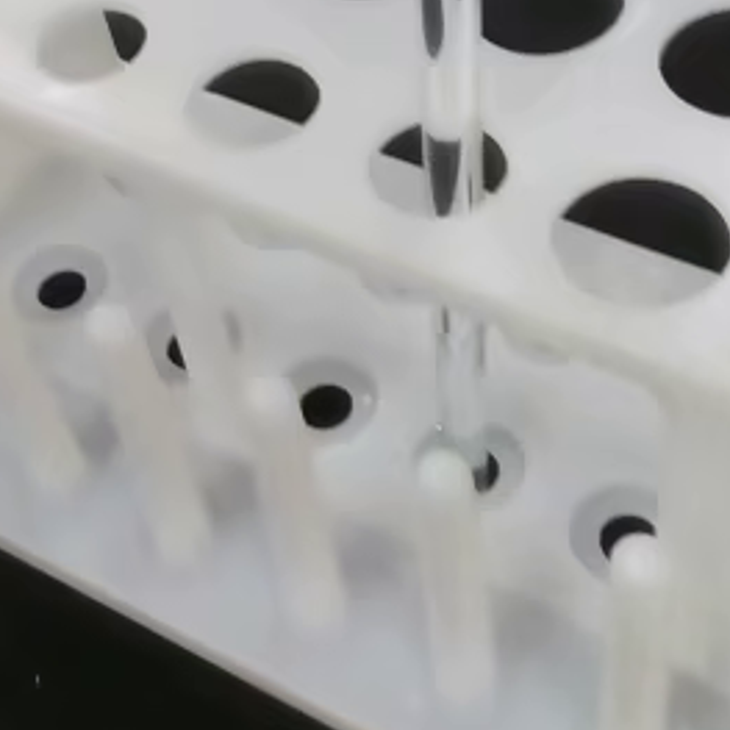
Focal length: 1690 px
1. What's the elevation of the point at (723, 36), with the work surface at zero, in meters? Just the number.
0.082
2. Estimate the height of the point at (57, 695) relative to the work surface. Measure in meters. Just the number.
0.000
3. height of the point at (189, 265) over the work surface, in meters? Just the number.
0.062
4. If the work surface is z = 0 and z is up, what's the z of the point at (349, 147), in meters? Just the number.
0.088
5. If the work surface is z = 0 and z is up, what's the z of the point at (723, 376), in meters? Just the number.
0.090
